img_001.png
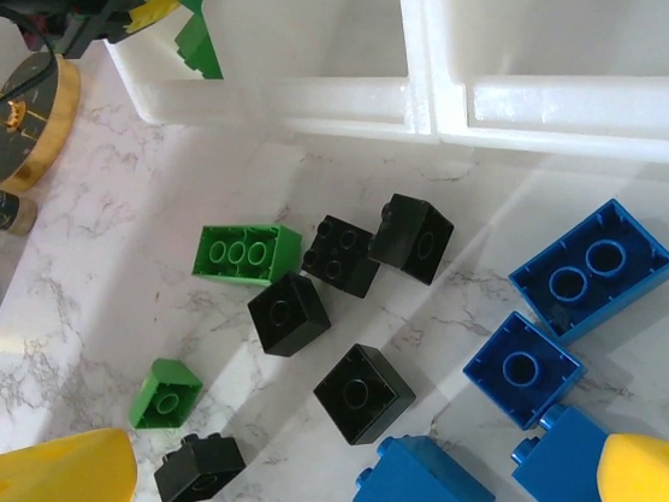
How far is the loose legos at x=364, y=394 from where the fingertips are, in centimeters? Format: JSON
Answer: {"value_cm": 11.5}
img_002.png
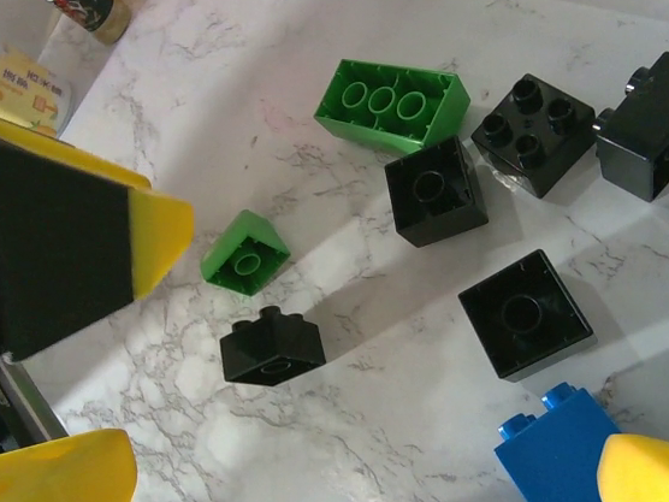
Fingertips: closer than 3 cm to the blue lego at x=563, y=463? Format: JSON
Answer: {"value": false}
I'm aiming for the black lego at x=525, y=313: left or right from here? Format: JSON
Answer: {"value": "right"}
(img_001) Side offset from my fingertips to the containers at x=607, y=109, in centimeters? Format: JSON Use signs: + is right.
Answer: {"right_cm": 8.4}
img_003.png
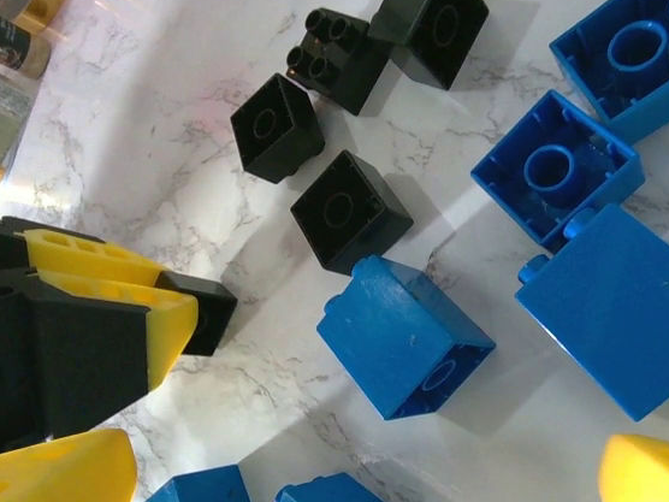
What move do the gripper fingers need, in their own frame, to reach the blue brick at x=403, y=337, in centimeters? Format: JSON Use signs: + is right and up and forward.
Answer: {"right_cm": 1.0, "up_cm": 0.0, "forward_cm": 4.4}
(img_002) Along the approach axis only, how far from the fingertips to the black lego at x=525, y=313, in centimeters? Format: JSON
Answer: {"value_cm": 6.4}
